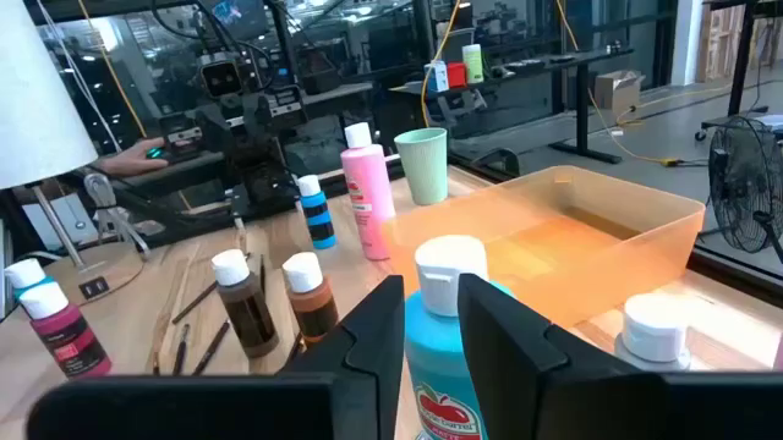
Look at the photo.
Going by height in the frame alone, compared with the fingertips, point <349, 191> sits higher.
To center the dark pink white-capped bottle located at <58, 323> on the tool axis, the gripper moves 31 cm to the left and 15 cm down.
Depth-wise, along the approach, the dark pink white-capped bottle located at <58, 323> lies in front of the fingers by 20 cm.
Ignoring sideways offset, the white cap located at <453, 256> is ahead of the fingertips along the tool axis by 4 cm.
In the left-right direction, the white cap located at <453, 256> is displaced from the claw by 1 cm to the right.
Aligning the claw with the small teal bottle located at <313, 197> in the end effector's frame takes 12 cm to the left and 10 cm down.
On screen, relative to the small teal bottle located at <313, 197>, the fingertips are lower.
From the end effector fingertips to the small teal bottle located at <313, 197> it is 43 cm.
